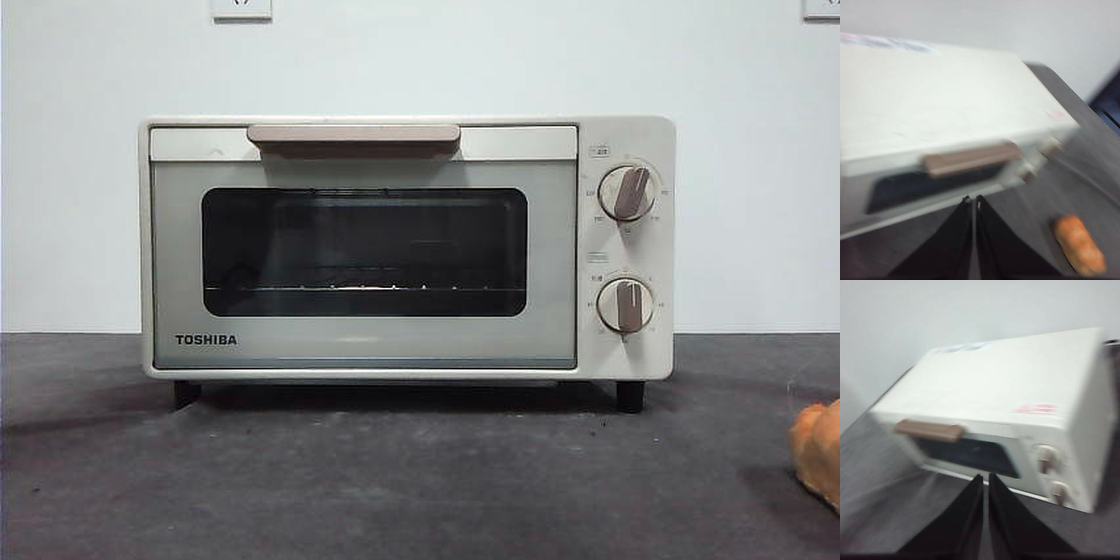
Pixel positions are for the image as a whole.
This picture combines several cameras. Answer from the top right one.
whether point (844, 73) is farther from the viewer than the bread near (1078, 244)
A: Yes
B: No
B
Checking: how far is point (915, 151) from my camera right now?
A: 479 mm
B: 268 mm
B
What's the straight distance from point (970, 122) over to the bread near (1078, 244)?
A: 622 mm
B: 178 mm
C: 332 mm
C
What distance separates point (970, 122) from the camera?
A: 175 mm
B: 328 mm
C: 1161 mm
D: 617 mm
B
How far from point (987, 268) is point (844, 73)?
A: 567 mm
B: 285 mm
B
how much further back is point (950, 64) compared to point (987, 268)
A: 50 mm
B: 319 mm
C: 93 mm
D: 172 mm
B
